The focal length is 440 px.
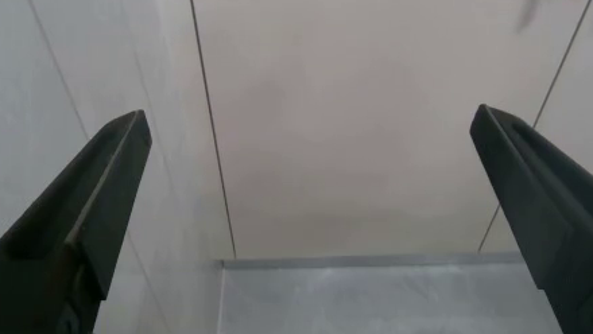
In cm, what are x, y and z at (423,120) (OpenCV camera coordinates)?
(15.7, -5.8, 54.6)

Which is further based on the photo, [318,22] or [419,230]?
[419,230]

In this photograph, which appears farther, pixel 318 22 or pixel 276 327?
pixel 276 327

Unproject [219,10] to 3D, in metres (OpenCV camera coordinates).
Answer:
(-0.077, -0.156, 0.429)

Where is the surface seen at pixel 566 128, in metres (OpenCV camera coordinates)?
(0.345, -0.049, 0.568)

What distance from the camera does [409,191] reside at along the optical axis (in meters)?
0.641

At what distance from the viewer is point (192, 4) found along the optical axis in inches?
16.64

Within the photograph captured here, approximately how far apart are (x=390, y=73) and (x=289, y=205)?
0.253 meters

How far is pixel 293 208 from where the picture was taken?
65.3 cm

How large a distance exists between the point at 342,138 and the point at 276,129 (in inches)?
3.31

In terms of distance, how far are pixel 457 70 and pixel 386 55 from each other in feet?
0.284

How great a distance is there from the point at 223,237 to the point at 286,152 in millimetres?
214

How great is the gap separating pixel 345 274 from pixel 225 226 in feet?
0.875

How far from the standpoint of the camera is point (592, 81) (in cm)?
51.5

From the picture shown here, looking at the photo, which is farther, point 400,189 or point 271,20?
point 400,189

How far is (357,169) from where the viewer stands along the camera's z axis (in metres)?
0.600

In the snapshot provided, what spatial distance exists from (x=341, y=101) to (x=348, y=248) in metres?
0.314

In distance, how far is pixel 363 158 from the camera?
1.919 ft

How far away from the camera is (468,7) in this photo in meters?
0.440

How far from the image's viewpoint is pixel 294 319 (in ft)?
2.523

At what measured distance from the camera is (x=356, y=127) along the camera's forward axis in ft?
1.787
